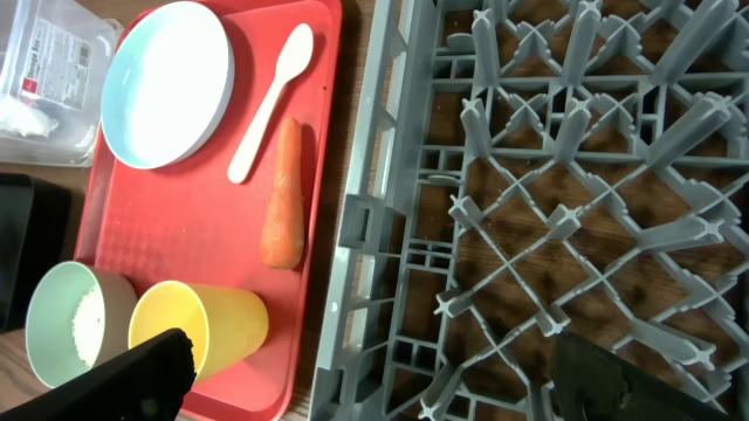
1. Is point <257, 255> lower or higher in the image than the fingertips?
Higher
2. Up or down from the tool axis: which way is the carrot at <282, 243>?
Down
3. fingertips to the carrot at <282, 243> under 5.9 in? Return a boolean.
False
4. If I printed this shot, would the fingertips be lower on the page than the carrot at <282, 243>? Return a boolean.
True
